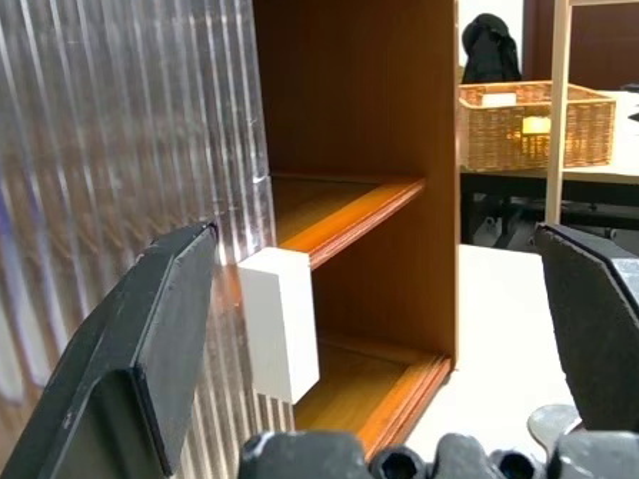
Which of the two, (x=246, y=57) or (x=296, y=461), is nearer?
(x=296, y=461)

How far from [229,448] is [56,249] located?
0.403 ft

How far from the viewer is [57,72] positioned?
0.570ft

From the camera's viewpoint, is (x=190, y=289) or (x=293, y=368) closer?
(x=190, y=289)

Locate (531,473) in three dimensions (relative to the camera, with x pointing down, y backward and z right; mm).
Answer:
(26, -62, 23)

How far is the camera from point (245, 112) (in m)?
0.236

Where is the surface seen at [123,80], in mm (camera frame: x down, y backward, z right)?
(-54, -191, -66)

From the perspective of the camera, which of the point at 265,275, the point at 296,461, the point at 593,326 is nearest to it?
the point at 296,461

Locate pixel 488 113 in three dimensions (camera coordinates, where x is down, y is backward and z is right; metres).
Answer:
(-0.227, -0.995, 0.303)

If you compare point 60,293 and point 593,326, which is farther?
point 60,293

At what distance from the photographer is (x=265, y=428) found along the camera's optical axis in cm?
27.2

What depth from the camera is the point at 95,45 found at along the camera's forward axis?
0.596ft

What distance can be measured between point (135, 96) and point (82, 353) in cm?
14.2

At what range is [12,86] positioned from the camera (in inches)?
6.45

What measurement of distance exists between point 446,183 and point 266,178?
19.6cm

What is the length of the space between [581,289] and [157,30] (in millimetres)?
168

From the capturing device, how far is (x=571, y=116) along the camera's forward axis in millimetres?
922

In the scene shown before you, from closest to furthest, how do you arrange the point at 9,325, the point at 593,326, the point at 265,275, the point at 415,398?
the point at 593,326 < the point at 9,325 < the point at 265,275 < the point at 415,398

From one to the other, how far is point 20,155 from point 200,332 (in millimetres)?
105

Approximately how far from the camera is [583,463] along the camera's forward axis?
0.061 m

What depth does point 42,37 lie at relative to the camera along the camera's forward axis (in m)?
0.168

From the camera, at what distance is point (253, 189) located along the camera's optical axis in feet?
0.807

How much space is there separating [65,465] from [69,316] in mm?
134
